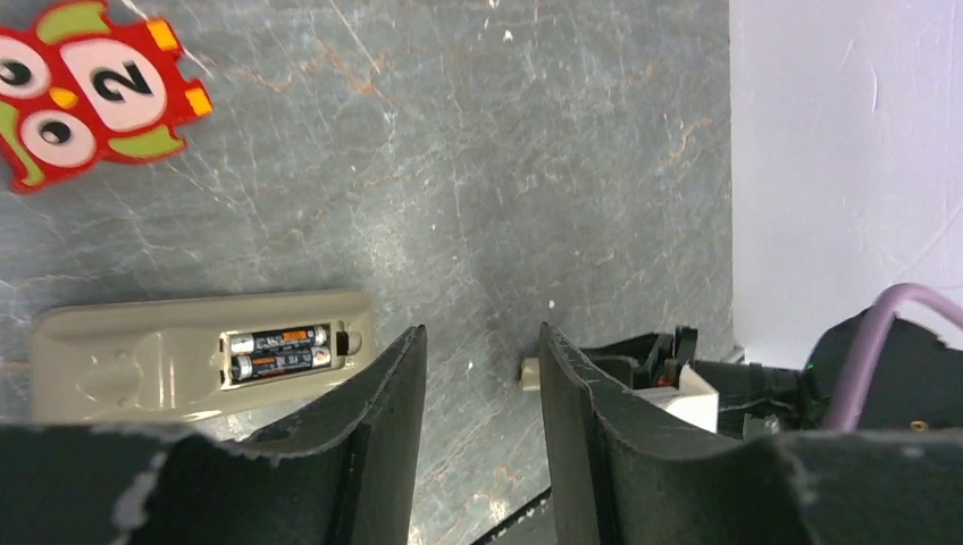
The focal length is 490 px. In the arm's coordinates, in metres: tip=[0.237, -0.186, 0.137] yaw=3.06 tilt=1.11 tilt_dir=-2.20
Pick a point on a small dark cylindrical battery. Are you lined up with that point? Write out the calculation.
Small dark cylindrical battery: pixel (295, 337)
Where the gripper would land if it went straight down: (309, 315)
Error right in the image ≈ -0.006 m
Error up in the image ≈ -0.010 m
Image right, in the arm's axes = (cos(yaw), sin(yaw)) = (cos(3.06), sin(3.06)) = (-0.997, 0.082)
Image up, in the arm's axes = (-sin(yaw), cos(yaw)) = (-0.082, -0.997)
Move = error right × image right + error up × image up = -0.006 × (-0.997, 0.082) + (-0.010) × (-0.082, -0.997) = (0.007, 0.009) m
Goal = tip + move = (0.237, -0.186) + (0.007, 0.009) = (0.244, -0.177) m
Distance to move = √(0.007² + 0.009²) = 0.011 m
Lined up (within 0.02 m)? 0.011 < 0.02, so yes
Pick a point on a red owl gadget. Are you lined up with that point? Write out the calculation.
Red owl gadget: pixel (98, 97)
Where the gripper would land if it went straight down: (309, 315)
Error right in the image ≈ -0.078 m
Error up in the image ≈ 0.081 m
Image right, in the arm's axes = (cos(yaw), sin(yaw)) = (cos(3.06), sin(3.06)) = (-0.997, 0.082)
Image up, in the arm's axes = (-sin(yaw), cos(yaw)) = (-0.082, -0.997)
Move = error right × image right + error up × image up = -0.078 × (-0.997, 0.082) + 0.081 × (-0.082, -0.997) = (0.071, -0.087) m
Goal = tip + move = (0.237, -0.186) + (0.071, -0.087) = (0.308, -0.273) m
Distance to move = √(0.071² + (-0.087)²) = 0.112 m
Lined up (within 0.02 m)? 0.112 ≥ 0.02, so no
